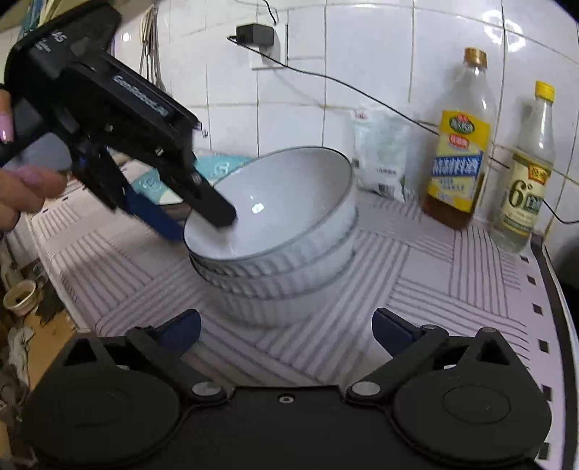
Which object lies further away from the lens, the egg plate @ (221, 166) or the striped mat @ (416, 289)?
The egg plate.
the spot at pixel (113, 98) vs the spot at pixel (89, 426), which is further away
The spot at pixel (113, 98).
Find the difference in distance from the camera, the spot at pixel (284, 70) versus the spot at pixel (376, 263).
16.6 cm.
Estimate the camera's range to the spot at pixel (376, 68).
34.6 cm.
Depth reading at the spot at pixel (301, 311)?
16.8 cm.
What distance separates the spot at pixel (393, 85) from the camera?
34.8 cm.
